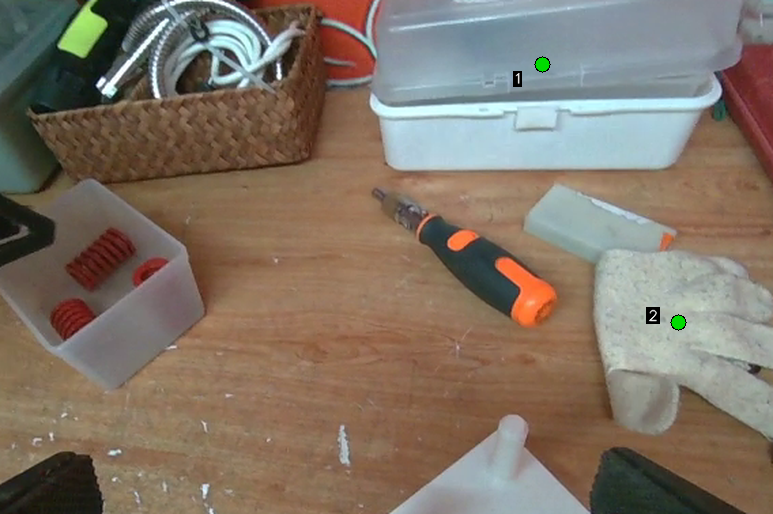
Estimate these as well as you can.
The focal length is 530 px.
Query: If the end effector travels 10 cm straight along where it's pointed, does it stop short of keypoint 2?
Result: yes
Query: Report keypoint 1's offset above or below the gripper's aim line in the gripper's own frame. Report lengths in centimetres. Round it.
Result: up 5
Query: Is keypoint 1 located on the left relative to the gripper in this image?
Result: no
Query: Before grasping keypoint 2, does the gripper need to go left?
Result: no
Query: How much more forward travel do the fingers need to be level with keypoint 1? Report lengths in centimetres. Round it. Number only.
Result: 36
